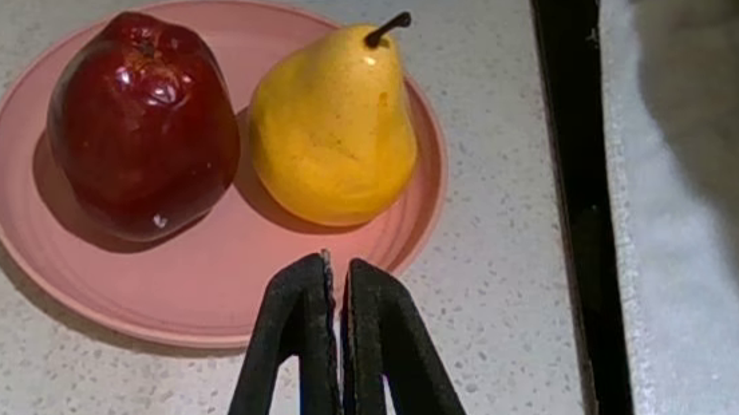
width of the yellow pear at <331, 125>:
6 cm
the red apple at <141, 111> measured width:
7 cm
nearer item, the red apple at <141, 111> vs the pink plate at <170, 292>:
The red apple
